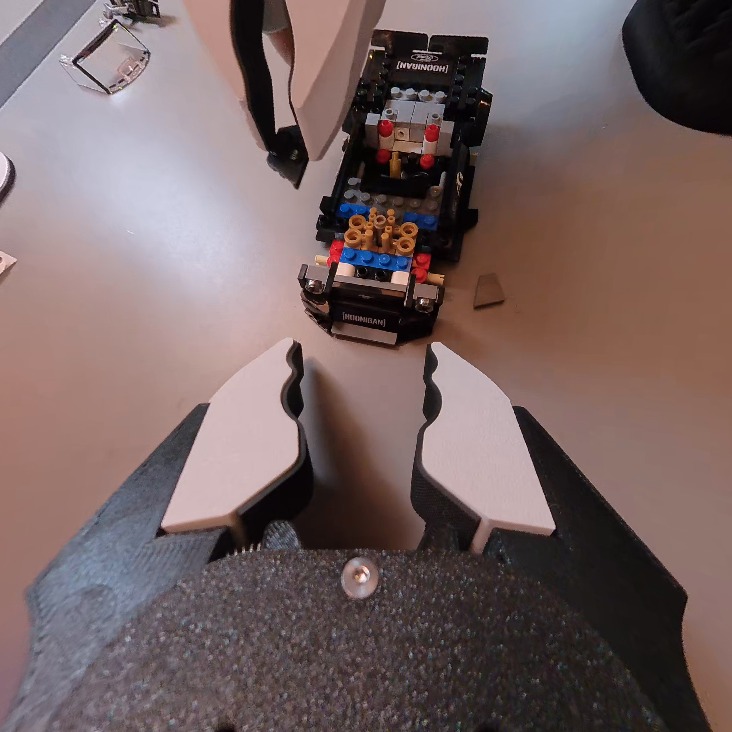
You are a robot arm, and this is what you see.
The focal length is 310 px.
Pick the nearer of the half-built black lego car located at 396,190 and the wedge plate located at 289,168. The wedge plate is the nearer one.
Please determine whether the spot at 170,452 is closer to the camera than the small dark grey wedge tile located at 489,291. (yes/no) yes
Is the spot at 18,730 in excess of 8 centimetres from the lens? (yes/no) no
